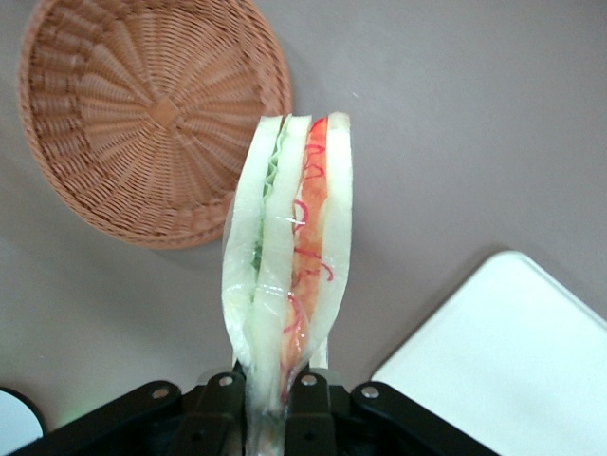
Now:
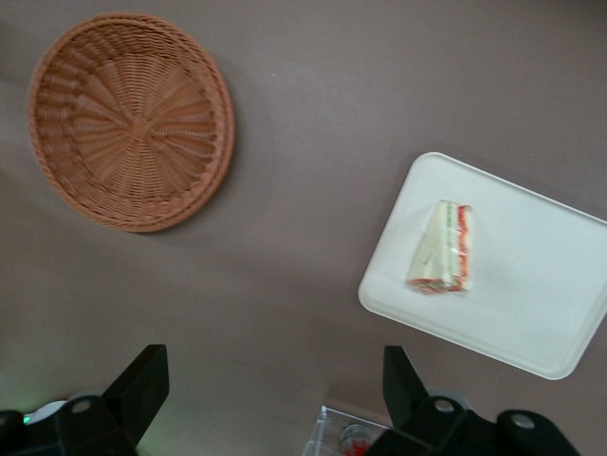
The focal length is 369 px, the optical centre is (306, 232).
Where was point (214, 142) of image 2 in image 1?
hidden
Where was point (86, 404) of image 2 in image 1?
on the gripper
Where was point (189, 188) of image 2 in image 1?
[207, 203]
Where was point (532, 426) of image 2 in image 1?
on the gripper
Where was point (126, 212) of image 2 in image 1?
[121, 212]
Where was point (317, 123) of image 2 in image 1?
[389, 172]
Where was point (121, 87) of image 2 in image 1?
[155, 51]
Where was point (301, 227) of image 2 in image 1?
hidden
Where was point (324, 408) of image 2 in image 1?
out of view
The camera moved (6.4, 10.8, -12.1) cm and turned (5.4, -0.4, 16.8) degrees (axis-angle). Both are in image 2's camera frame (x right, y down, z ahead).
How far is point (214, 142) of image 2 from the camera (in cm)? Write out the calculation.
Same point in image 1: hidden, so can't triangulate
Estimated depth ≈ 54.1 cm
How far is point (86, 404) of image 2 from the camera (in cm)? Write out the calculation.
Same point in image 1: it moves with the camera, so can't triangulate
Estimated depth ≈ 10.5 cm
